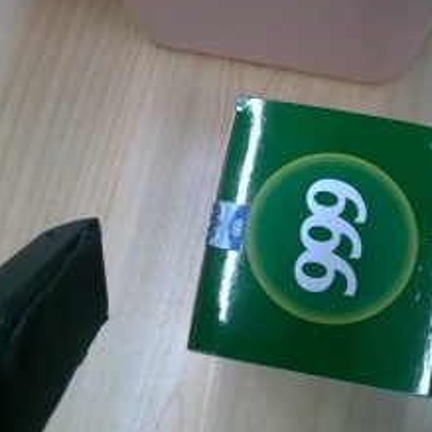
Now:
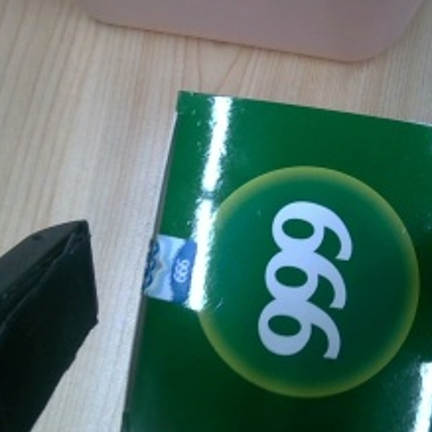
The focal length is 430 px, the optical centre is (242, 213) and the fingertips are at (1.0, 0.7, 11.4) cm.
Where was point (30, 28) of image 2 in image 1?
[102, 50]
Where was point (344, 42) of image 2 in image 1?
[363, 63]
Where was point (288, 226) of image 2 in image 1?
[318, 196]
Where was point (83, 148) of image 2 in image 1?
[142, 148]
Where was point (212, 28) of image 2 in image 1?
[253, 52]
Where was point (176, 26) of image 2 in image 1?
[224, 49]
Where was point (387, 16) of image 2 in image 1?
[398, 45]
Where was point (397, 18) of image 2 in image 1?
[406, 46]
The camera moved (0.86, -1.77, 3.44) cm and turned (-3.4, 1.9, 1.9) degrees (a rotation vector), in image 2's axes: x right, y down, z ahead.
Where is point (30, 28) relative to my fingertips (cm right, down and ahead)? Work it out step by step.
Match in image 1: (102, 50)
Lens distortion: small
Corrected for the turn = (102, 50) rotated by (3.4, -1.9, -1.9) degrees = (76, 23)
Shift in x = 76 - 30 = 46 px
Pixels from centre = 76 - 242 = -166 px
Depth = (focal length · move right - pixels from centre · move ahead) / shift = (430 · 0.86 - (-166) · 3.44) / 46 = (369.8 - (-571.04)) / 46 = 940.84 / 46 = 20.5 cm
Right of the camera = (x - centre x) · depth / focal length = (30 - 242) · 20.5 / 430 = -10.1 cm
Down from the camera = (y - centre y) · depth / focal length = (28 - 213) · 20.5 / 430 = -8.8 cm
From the fingertips = (right, down, depth) - fingertips = (-10.1, -8.8, 20.5) - (1.0, 0.7, 11.4) = (-11.1, -9.5, 9.1) cm
Between the fingers? no
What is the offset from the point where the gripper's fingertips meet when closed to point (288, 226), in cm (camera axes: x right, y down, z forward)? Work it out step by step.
Match in image 1: (318, 196)
Lens distortion: small
Corrected for the turn = (318, 196) rotated by (3.4, -1.9, -1.9) degrees = (303, 168)
Shift in y = 168 - 226 = -58 px
Pixels from centre = 168 - 213 = -45 px
Depth = (focal length · move down - pixels from centre · move ahead) / shift = (430 · (-1.77) - (-45) · 3.44) / (-58) = (-761.1 - (-154.8)) / (-58) = -606.3 / (-58) = 10.5 cm
Right of the camera = (x - centre x) · depth / focal length = (288 - 242) · 10.5 / 430 = 1.1 cm
Down from the camera = (y - centre y) · depth / focal length = (226 - 213) · 10.5 / 430 = 0.3 cm
From the fingertips = (right, down, depth) - fingertips = (1.1, 0.3, 10.5) - (1.0, 0.7, 11.4) = (0.1, -0.4, -0.9) cm
Between the fingers? yes
